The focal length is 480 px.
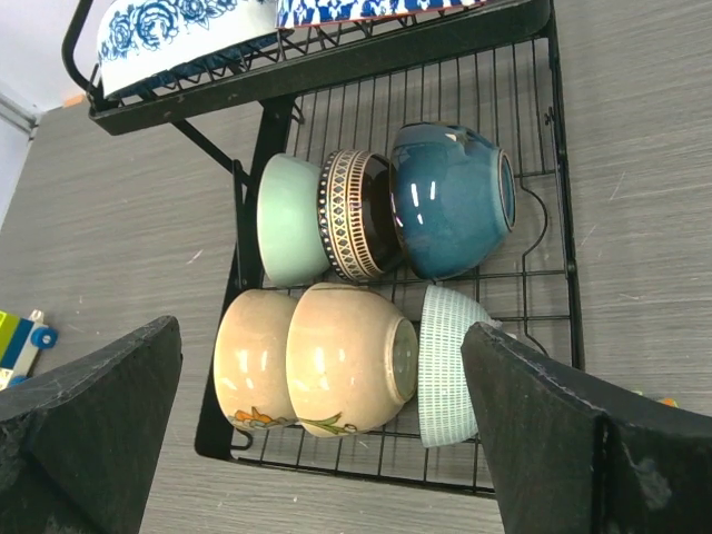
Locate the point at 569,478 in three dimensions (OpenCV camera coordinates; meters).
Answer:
(0.037, 0.037, 0.086)

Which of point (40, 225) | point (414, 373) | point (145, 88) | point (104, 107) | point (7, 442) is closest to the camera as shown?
point (7, 442)

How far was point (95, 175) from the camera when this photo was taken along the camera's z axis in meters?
0.70

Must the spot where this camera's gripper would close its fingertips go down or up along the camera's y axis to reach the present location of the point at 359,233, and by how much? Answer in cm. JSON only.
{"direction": "up", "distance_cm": 4.5}

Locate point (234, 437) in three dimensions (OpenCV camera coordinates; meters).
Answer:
(-0.116, 0.163, 0.449)

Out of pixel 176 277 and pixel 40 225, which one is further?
pixel 40 225

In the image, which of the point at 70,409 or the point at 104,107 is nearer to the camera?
the point at 70,409

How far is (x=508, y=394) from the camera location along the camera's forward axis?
11.3 cm

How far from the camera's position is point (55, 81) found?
2.575 ft

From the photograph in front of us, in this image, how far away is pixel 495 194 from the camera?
329 millimetres

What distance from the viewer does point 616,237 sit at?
388 mm

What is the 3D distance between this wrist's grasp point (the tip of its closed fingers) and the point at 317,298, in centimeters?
18.9

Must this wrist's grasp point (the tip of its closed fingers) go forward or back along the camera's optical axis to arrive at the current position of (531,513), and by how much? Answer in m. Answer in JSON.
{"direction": "back", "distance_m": 0.047}

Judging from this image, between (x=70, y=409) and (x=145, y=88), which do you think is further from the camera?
(x=145, y=88)

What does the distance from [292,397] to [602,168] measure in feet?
1.04

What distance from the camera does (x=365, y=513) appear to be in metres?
0.38

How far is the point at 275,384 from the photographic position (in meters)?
0.34

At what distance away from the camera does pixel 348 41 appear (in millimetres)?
240

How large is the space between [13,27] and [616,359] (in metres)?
0.88

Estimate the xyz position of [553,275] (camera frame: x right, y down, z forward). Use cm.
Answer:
(15.7, 0.7, 39.3)

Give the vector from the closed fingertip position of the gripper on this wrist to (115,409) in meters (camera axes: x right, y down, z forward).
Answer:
(-0.041, 0.011, -0.049)

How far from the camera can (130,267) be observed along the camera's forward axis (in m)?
0.59

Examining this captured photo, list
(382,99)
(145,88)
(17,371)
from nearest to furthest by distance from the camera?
(145,88), (382,99), (17,371)

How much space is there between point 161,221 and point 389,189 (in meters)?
0.38

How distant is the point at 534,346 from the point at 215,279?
1.102 ft

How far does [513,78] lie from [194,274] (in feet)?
1.30

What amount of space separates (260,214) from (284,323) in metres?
0.09
